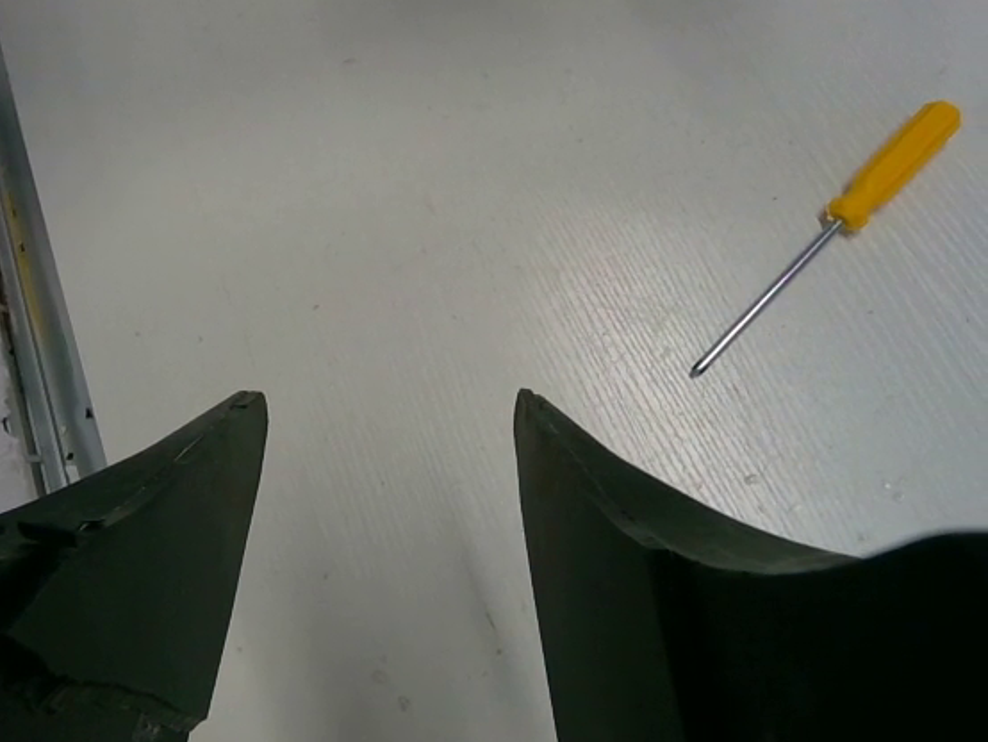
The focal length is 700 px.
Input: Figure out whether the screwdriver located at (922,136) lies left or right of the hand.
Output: Right
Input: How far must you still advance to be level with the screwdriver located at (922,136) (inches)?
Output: 7.0 inches
